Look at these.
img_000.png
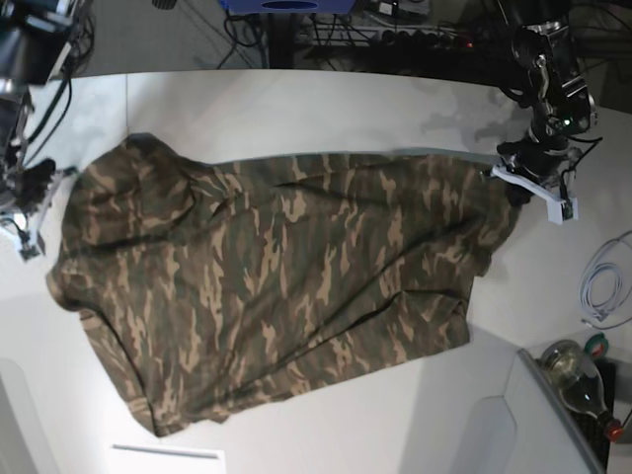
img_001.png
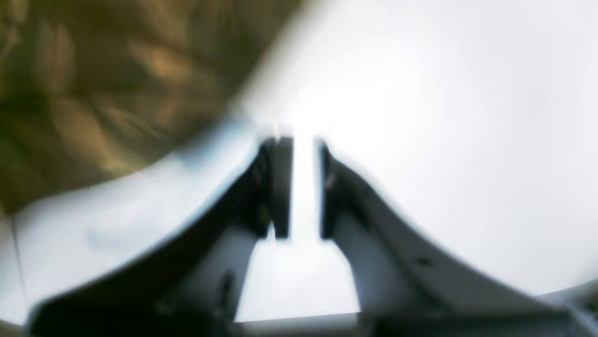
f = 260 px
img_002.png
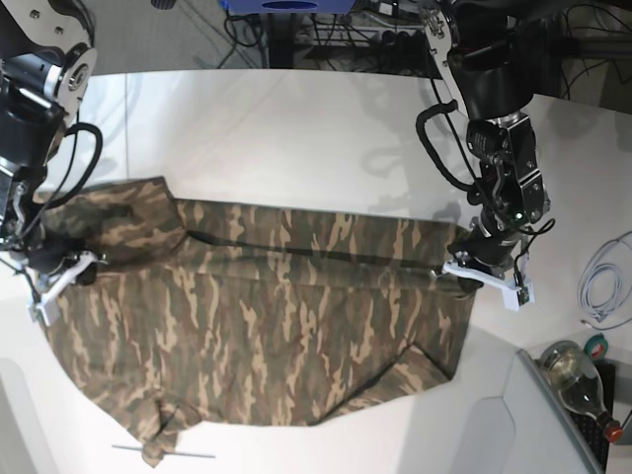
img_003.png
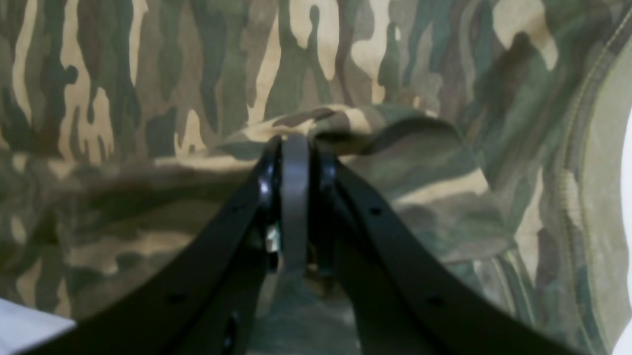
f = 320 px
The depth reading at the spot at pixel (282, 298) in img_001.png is 22 centimetres.
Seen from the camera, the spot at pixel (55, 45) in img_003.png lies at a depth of 18 centimetres.
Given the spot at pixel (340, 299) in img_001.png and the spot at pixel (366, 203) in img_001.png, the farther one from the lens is the spot at pixel (340, 299) in img_001.png.
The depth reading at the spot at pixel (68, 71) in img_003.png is 18 centimetres.
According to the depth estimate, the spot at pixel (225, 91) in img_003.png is 16 centimetres from the camera.
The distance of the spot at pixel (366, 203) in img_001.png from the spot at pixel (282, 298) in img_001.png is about 18 centimetres.
